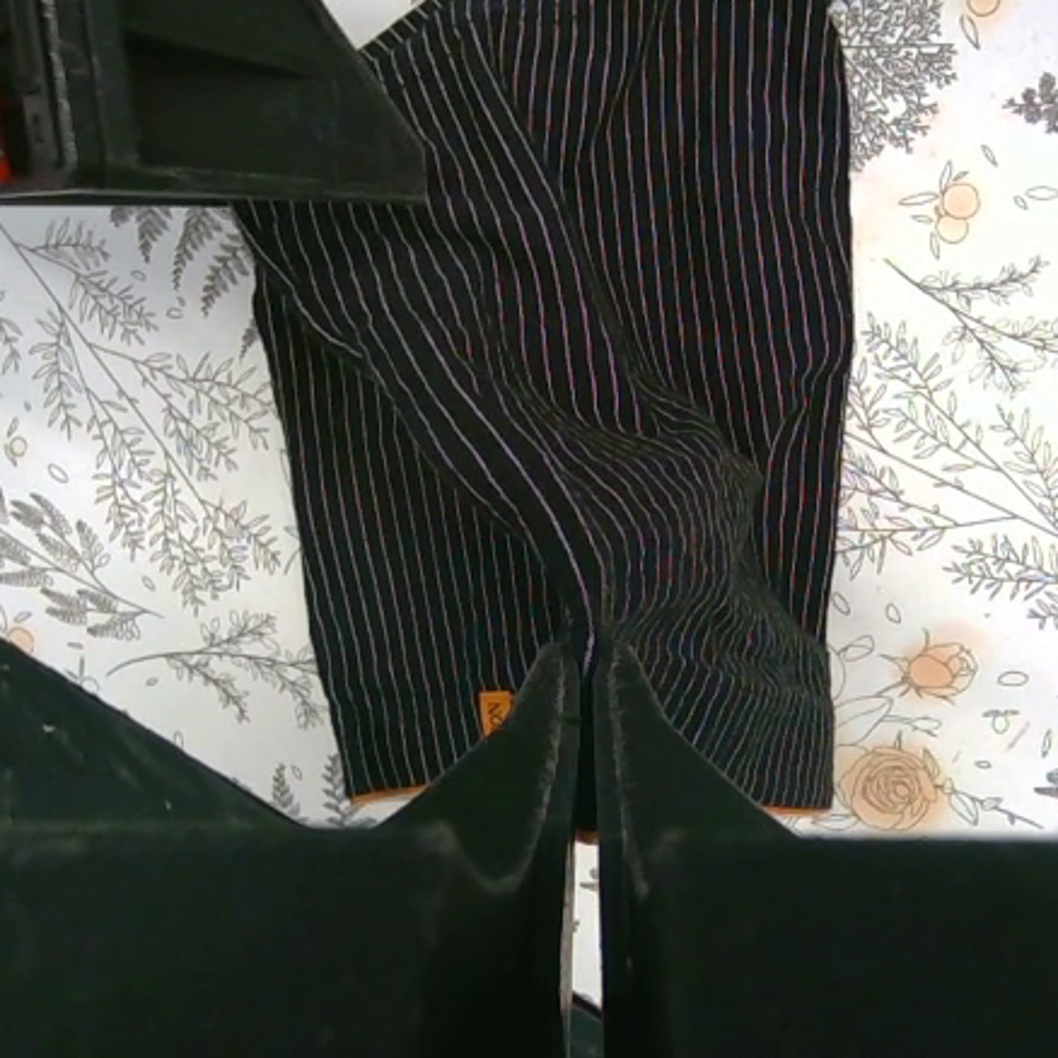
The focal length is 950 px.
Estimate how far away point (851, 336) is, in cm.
27.0
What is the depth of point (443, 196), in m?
0.252
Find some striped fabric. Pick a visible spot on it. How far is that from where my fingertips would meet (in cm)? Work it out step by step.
Where the fingertips would meet: pixel (591, 669), depth ≈ 14.9 cm
Striped fabric: pixel (559, 378), depth ≈ 25.5 cm
Ahead = object depth − fingertip depth = 25.5 − 14.9 = 10.6 cm
Right of the fingertips ≈ -1.0 cm
Down from the fingertips ≈ -6.4 cm
Distance = √(ahead² + right² + down²) = √(10.6² + (-1.0)² + (-6.4)²) = 12.4 cm
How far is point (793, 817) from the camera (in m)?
0.289
